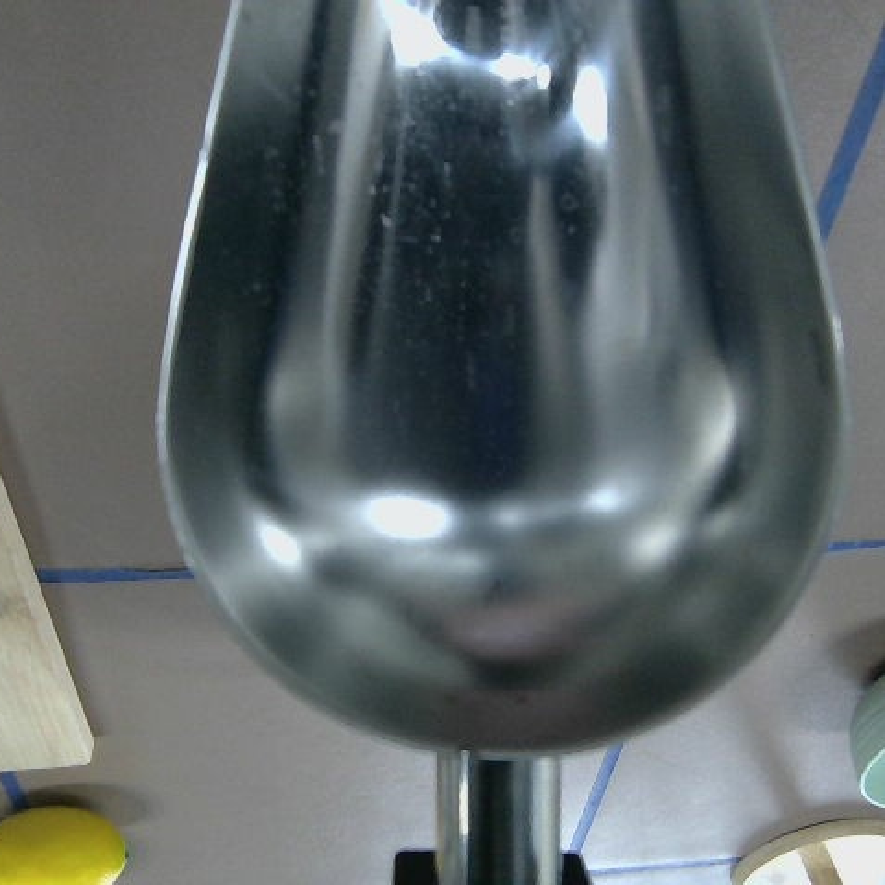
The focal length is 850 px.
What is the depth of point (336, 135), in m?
0.10
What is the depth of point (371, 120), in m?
0.10
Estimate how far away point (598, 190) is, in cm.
10.6
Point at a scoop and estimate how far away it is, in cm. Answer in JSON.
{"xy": [498, 415], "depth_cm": 9.6}
